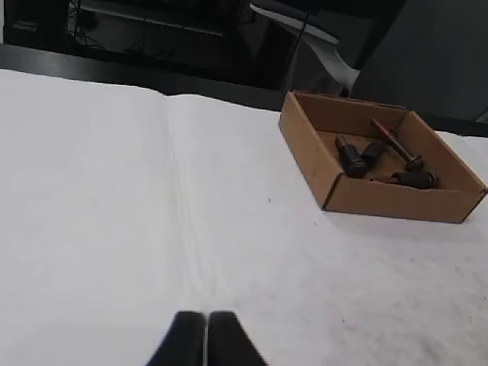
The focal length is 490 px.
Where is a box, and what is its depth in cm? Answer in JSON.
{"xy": [334, 191], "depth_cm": 41.3}
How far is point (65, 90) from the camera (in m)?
0.487
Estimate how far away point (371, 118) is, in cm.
55.6
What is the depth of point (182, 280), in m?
0.319
